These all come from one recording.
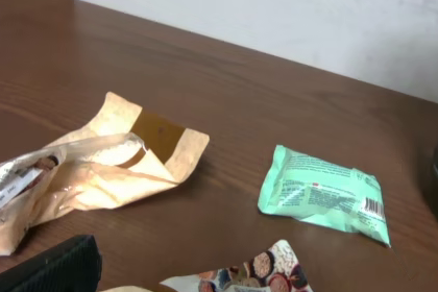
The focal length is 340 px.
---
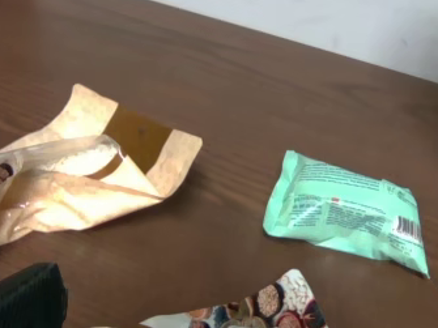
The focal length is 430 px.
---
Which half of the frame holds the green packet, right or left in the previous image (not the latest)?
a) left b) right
b

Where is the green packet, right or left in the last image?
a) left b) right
b

